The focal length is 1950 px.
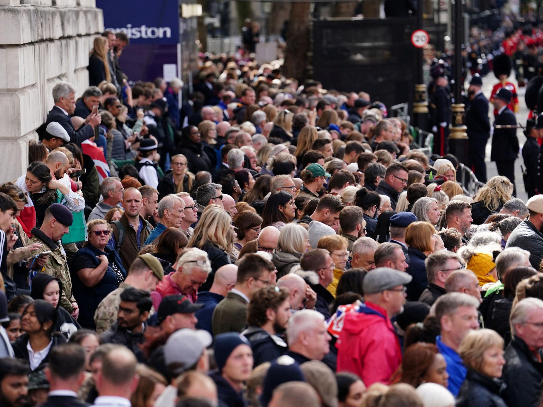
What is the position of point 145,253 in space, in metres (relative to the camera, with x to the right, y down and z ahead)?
(-1.08, 0.43, 16.63)

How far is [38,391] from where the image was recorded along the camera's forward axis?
446 inches

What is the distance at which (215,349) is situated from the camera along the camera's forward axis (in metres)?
11.1

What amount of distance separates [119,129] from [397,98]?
2742 centimetres

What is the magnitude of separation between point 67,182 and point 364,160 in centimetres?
646

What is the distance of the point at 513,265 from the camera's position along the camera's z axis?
49.9 feet

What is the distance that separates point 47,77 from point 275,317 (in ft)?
40.3

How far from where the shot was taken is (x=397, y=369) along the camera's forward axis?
39.5ft

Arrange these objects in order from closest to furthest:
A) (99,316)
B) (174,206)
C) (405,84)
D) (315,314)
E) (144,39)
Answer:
(315,314)
(99,316)
(174,206)
(144,39)
(405,84)

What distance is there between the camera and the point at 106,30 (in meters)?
35.9

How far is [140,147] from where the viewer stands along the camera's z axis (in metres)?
25.7

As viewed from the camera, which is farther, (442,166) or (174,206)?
(442,166)

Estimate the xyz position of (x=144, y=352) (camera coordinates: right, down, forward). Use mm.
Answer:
(-773, 908, 11852)

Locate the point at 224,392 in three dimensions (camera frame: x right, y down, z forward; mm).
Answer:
(-254, 1029, 10625)

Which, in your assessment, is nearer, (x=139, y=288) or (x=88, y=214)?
(x=139, y=288)

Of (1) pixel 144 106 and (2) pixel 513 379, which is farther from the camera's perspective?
(1) pixel 144 106

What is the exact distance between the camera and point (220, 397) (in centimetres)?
1052

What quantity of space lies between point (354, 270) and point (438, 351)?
296 centimetres

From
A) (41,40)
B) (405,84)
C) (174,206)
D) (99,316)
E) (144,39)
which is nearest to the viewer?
(99,316)

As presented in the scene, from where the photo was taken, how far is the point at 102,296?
54.4ft

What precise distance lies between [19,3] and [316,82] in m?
24.9

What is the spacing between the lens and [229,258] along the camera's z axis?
54.7 ft

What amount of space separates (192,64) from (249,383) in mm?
42912
